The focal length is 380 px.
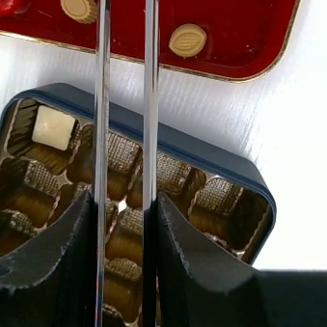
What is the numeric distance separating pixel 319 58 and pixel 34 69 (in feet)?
0.661

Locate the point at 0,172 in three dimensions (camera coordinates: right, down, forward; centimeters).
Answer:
(-11.0, 0.6, 24.6)

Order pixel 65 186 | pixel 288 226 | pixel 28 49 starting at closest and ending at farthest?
pixel 65 186
pixel 28 49
pixel 288 226

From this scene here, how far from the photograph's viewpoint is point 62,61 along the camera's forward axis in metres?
0.270

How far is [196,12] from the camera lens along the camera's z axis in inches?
10.04

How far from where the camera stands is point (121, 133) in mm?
226

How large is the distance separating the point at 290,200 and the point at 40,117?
0.195m

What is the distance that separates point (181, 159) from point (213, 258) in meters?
0.149

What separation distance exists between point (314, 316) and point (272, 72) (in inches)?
9.94

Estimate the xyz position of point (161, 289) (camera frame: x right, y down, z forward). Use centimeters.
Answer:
(-0.1, 3.4, 10.3)

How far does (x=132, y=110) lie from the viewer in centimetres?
28.0

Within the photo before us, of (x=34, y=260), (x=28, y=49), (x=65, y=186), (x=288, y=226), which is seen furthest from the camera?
(x=288, y=226)

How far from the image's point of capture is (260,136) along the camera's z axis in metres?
0.280

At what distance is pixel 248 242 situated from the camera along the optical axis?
0.250 meters

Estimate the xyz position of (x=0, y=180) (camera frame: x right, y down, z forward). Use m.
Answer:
(-0.112, 0.011, 0.251)

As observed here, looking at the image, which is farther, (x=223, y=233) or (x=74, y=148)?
(x=223, y=233)

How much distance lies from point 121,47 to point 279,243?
7.53 inches

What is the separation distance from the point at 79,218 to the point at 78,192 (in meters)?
0.144

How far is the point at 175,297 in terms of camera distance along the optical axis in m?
0.075

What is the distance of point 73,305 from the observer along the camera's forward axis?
87mm

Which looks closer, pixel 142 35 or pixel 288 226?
pixel 142 35

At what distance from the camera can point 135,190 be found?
256mm
